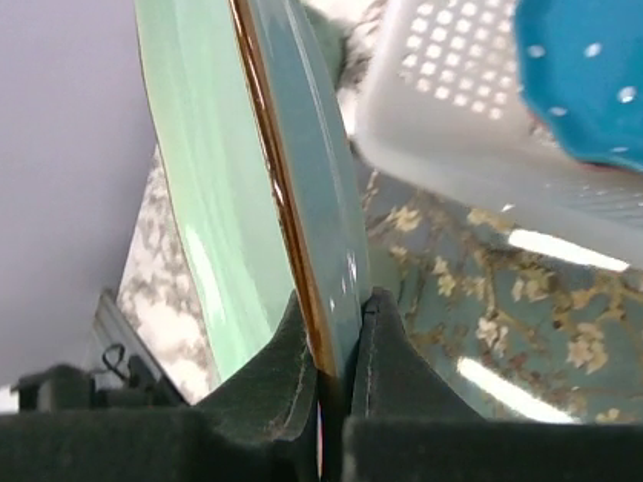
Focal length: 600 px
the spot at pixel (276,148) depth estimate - 9.5 cm
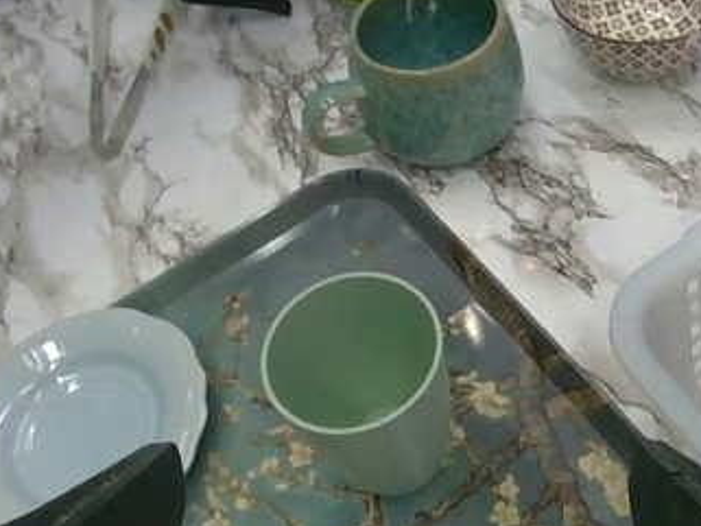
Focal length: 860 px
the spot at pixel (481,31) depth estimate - 54.7 cm
